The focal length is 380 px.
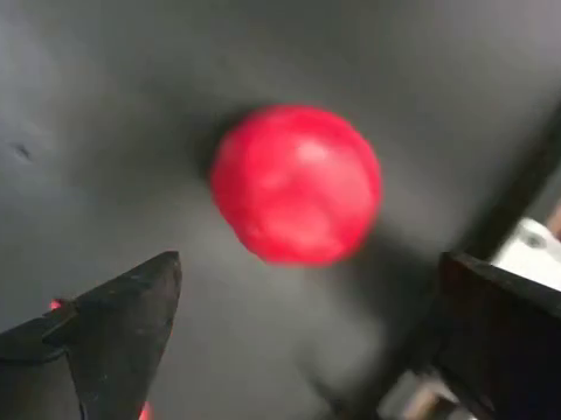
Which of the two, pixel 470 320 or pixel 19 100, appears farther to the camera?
pixel 19 100

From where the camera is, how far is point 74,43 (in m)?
0.165

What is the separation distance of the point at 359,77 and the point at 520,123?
0.107 meters

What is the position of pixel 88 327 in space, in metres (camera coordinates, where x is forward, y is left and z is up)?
(0.066, 0.033, -0.020)

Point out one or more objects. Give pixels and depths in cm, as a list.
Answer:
- red round fruit (296, 180): 14.5 cm

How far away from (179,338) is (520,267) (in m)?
0.202

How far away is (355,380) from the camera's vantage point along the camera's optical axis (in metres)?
0.245

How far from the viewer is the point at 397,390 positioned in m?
0.248

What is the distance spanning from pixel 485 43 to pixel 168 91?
171 millimetres

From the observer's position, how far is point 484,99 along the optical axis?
215 millimetres

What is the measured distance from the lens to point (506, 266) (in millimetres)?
221

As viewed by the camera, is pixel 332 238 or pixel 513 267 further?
pixel 513 267

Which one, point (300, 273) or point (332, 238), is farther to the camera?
point (300, 273)

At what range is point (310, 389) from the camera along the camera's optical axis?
23.8cm

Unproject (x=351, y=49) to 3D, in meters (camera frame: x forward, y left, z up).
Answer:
(0.192, -0.036, 0.081)

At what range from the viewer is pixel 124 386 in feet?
0.253

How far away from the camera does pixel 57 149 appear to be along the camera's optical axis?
0.570ft

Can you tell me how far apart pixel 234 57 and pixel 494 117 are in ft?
0.500
